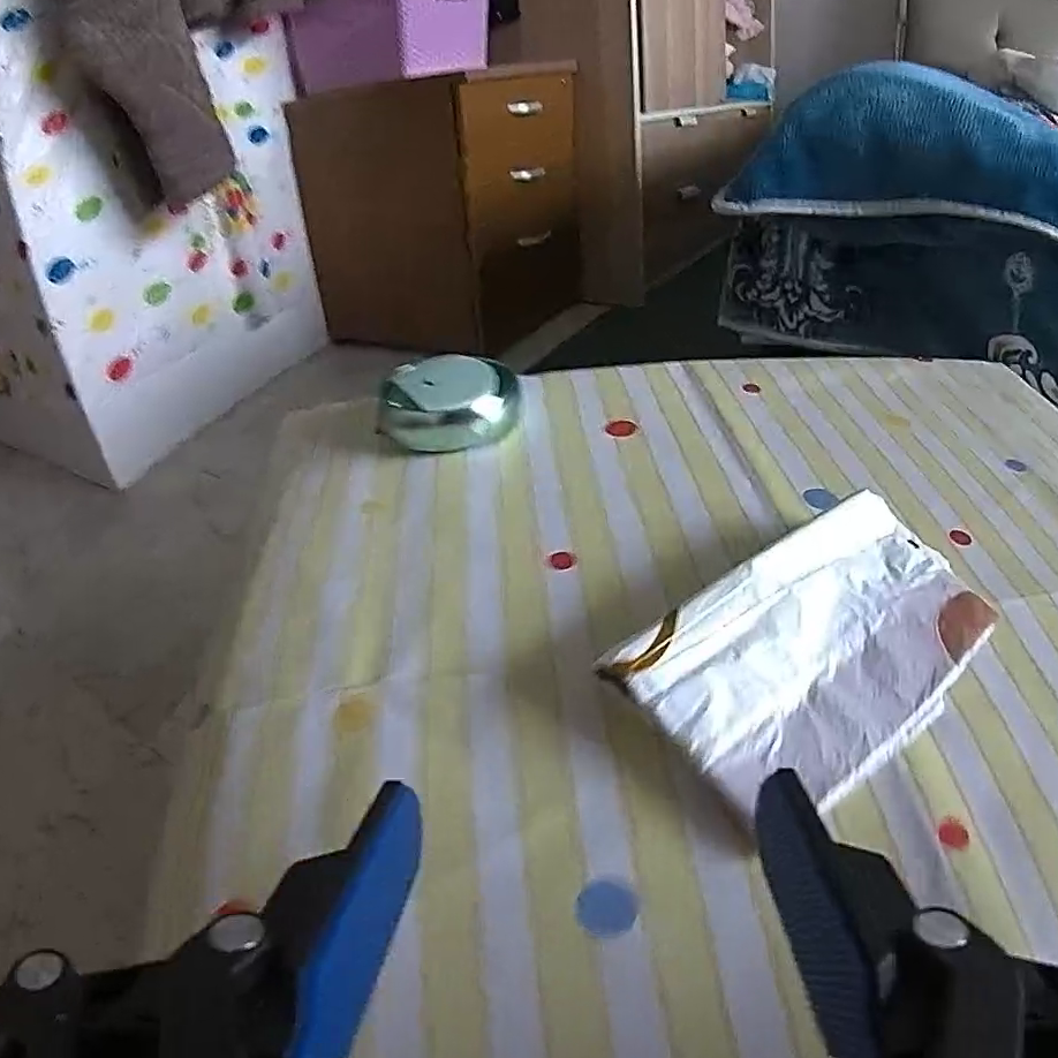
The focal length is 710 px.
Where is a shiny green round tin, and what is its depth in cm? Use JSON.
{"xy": [448, 401], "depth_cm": 29.2}
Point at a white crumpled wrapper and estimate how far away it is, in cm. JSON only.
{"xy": [803, 658], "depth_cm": 19.5}
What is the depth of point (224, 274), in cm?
110.8
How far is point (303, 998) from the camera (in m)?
0.065
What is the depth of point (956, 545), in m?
0.248
